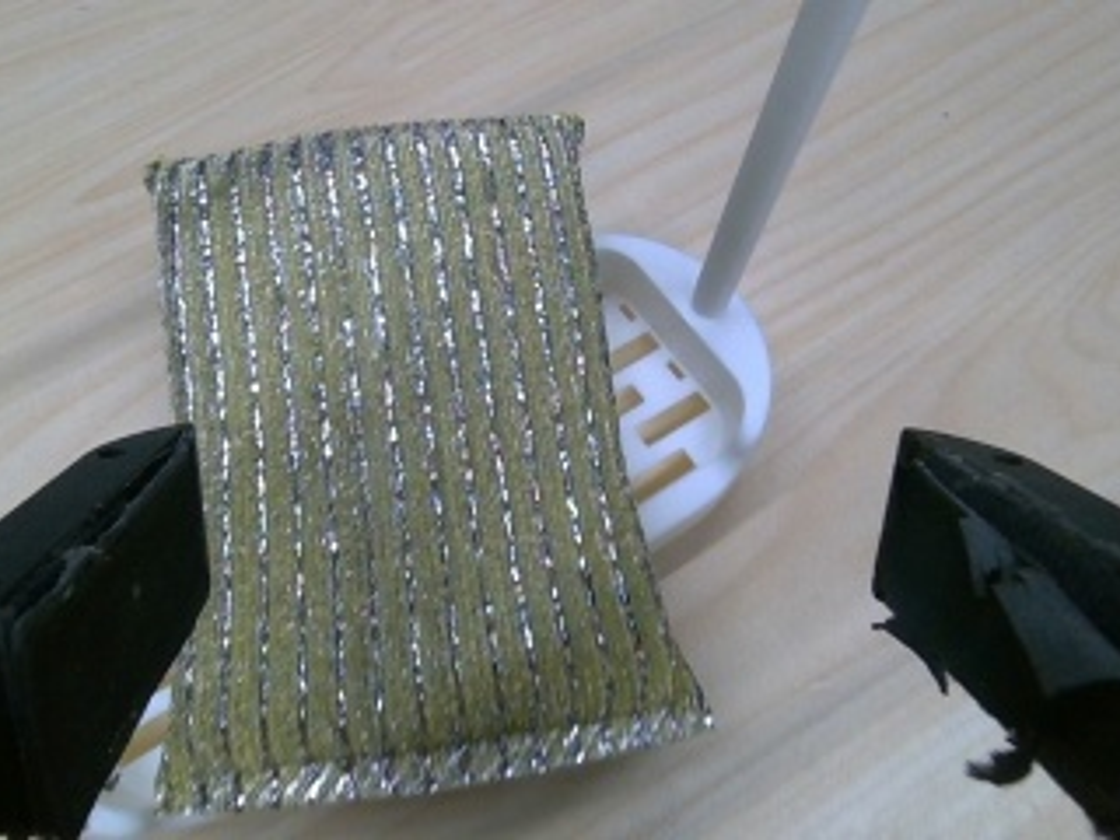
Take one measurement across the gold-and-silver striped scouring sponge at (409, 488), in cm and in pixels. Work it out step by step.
Physical span ≈ 12.5 cm
Edges: (377, 127), (437, 789)
Span in pixels = √((437 - 377)² + (789 - 127)²) = 665 px
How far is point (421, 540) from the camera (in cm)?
13.7
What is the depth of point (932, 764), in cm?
15.0
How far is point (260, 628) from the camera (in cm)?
13.0
